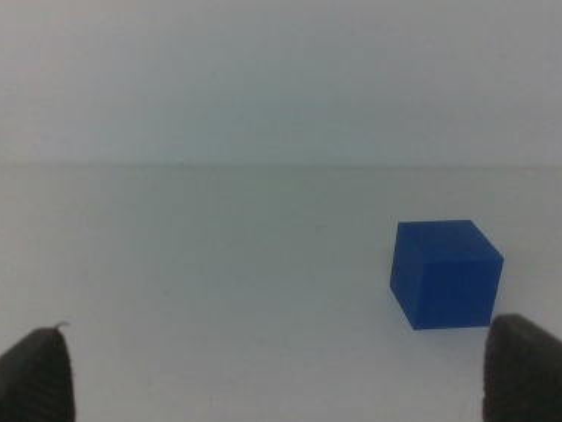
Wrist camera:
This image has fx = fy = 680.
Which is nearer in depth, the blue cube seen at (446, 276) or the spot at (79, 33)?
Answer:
the blue cube seen at (446, 276)
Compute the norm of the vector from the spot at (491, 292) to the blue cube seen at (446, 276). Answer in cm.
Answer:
approx. 3.3 cm
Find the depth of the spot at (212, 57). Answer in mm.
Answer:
approx. 594 mm
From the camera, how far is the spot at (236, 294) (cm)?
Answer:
approx. 46.2 cm
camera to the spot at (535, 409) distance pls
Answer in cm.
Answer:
approx. 10.0 cm
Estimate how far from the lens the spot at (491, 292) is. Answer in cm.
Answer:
approx. 42.8 cm
